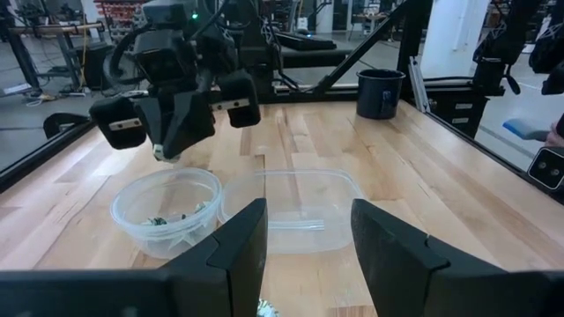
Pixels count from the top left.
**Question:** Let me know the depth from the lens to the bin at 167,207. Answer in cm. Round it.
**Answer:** 40cm

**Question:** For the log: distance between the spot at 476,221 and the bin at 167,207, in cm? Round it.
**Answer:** 42cm

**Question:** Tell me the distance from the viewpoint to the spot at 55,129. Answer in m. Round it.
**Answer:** 0.66m

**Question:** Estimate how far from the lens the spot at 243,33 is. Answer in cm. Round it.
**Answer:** 63cm

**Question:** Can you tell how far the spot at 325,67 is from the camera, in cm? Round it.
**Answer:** 112cm

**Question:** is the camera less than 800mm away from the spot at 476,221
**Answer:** yes

